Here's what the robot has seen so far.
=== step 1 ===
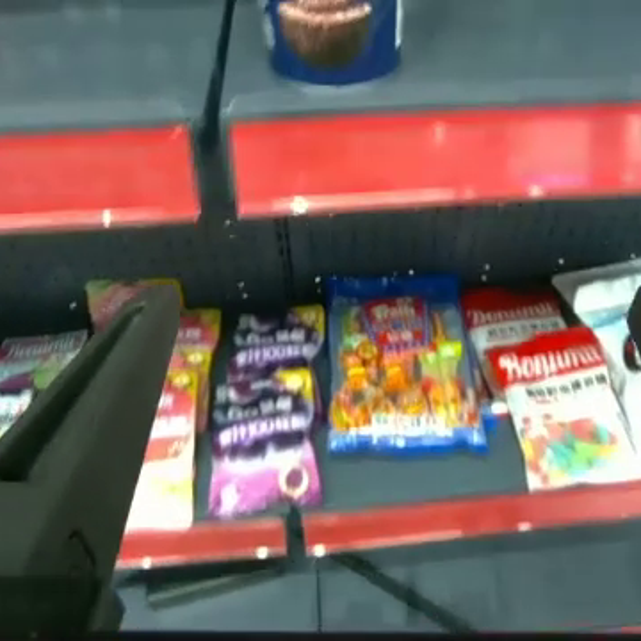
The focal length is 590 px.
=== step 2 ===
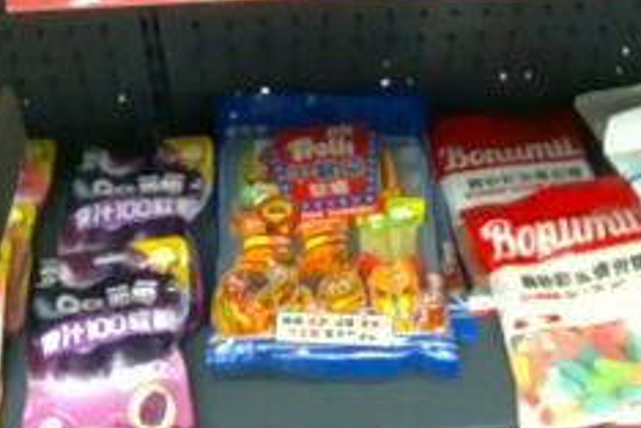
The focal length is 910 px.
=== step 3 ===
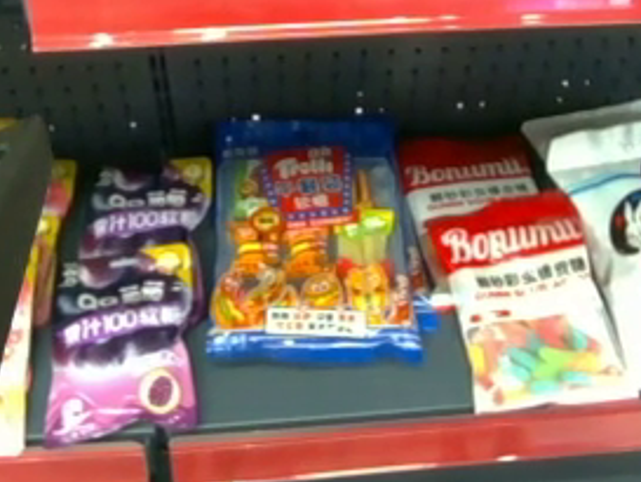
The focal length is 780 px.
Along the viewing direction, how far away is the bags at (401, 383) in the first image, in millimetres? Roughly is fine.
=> I'd say 615 millimeters.
